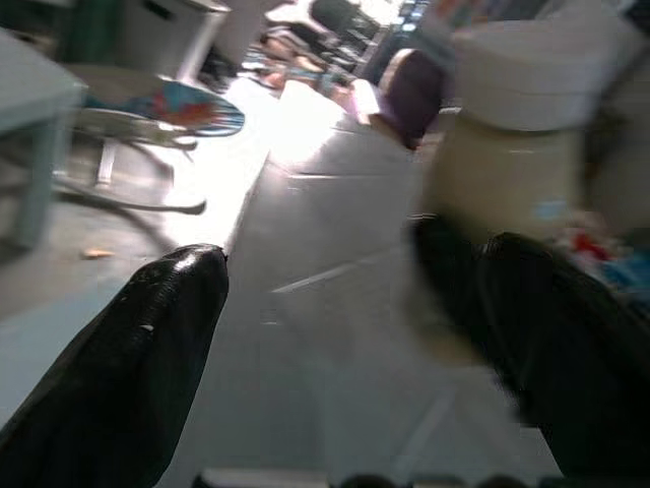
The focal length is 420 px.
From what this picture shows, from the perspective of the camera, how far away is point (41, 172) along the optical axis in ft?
2.904

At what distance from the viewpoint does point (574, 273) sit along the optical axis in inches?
2.97

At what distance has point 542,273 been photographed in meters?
0.079

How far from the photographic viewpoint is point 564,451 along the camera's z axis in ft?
0.236

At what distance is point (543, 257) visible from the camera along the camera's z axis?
0.081 m

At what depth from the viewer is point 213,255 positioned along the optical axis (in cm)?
9.9

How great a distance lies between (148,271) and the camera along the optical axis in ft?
0.253

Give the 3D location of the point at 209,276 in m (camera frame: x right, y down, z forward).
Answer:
(-0.026, 0.008, 0.090)

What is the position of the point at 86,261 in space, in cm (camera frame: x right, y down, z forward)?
(-58.4, 5.0, 99.9)

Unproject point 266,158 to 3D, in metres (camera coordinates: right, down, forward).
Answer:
(-0.063, -0.084, 0.423)

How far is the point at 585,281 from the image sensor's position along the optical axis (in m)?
0.074

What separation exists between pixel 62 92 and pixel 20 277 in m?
0.408

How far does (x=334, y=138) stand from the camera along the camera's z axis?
1.808ft

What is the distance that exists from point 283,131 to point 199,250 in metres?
0.431
